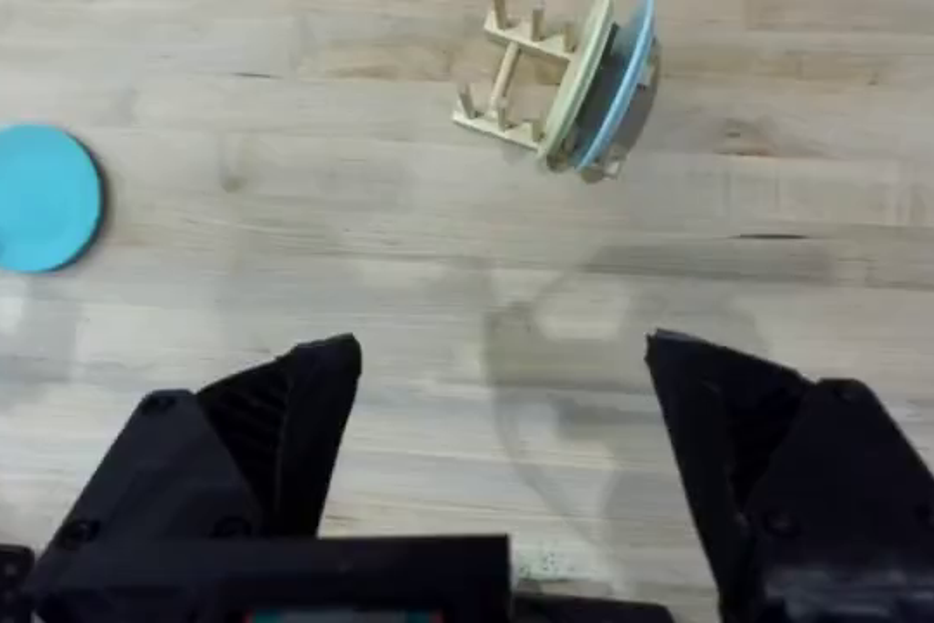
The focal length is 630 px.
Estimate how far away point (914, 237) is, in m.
0.45
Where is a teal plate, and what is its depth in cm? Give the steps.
Location: (28, 196)
Opposite edges: (33, 125), (33, 272)
Size in the image = 272 - 125 = 147 px
Real size ~ 11.4 cm
Depth = focal length * real size / size in the image = 630 * 11.4 / 147 = 48.9 cm
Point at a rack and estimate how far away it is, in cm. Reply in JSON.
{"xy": [518, 87], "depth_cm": 46.9}
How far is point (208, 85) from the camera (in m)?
0.48
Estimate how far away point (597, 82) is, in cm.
37.6
